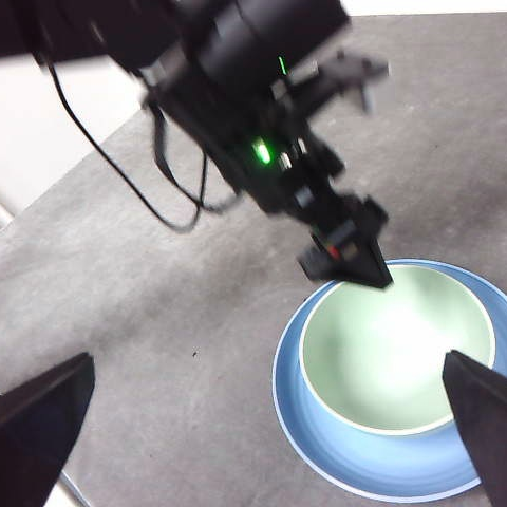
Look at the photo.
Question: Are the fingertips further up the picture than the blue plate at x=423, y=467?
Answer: yes

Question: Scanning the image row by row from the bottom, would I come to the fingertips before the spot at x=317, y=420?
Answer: no

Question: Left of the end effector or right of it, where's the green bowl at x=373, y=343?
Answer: right

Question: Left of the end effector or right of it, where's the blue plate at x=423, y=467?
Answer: right

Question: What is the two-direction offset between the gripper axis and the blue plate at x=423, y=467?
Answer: right 10.6cm, then down 18.7cm

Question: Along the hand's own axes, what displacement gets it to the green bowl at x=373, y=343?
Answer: right 8.8cm, then down 14.4cm, then forward 24.0cm

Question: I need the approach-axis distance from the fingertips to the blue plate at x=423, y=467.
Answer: 15.1cm

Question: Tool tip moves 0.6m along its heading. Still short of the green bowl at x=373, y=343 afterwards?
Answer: no

